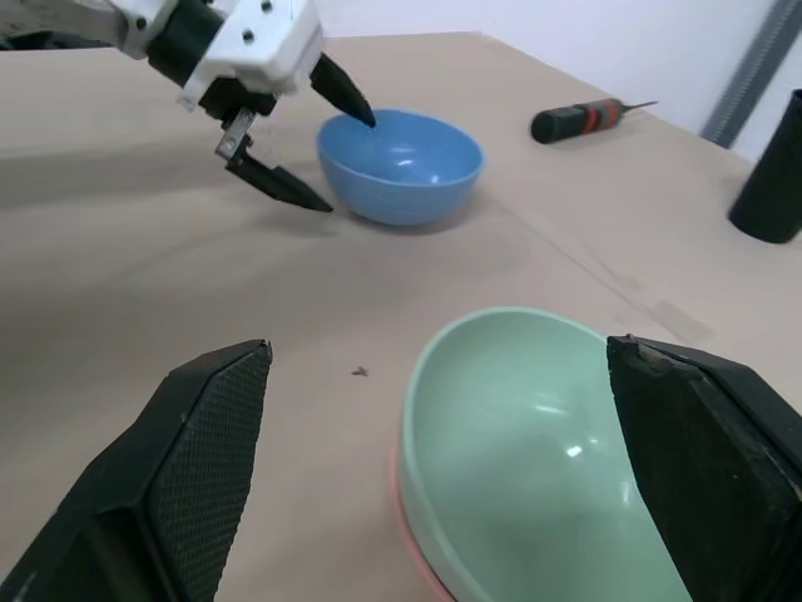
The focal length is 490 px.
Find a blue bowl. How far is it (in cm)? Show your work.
Location: (405, 172)
Endpoints: (322, 167), (481, 167)
Size in the image = 481 - 322 = 159 px
Actual size ≈ 12.9 cm
Distance from the camera = focal length · actual size / size in the image = 490 · 12.9 / 159 = 39.8 cm
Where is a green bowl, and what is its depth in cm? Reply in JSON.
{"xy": [549, 445], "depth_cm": 24.3}
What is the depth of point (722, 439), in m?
0.064
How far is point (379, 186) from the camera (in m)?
0.353
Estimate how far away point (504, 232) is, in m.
0.420
